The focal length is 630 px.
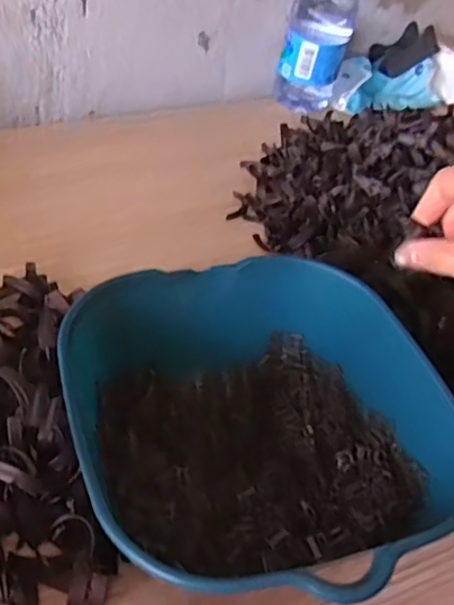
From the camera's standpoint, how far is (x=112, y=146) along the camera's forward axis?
0.725m

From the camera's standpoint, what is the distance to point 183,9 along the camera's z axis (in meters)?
0.699

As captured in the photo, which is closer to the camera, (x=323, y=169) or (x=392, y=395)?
(x=392, y=395)

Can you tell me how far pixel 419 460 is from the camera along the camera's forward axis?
1.231 feet

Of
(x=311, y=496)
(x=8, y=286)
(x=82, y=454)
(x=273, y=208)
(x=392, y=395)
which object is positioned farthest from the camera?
(x=273, y=208)

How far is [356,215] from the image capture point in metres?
0.558

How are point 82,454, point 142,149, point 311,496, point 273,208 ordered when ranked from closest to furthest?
point 82,454
point 311,496
point 273,208
point 142,149

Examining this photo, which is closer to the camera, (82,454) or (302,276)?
(82,454)

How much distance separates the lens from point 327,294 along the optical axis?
44.4 cm

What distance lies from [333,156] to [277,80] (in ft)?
0.632

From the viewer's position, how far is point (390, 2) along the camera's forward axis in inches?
32.69

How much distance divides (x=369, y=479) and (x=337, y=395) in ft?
0.235

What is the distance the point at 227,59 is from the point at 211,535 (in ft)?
1.973

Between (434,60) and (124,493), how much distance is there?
2.366 ft

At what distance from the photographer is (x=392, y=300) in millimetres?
502

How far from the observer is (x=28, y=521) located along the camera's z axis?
348 mm

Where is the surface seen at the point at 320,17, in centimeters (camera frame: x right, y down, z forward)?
(9.7, -30.0, 71.9)

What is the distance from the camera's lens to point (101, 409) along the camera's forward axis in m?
0.388

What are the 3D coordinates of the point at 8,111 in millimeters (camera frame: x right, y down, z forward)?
(-234, -202, 677)

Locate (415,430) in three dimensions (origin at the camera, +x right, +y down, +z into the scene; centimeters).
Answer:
(11.1, 7.7, 38.5)

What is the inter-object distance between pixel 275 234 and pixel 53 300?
0.705ft

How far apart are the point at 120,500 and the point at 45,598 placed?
0.076 meters

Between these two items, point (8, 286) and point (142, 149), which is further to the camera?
point (142, 149)
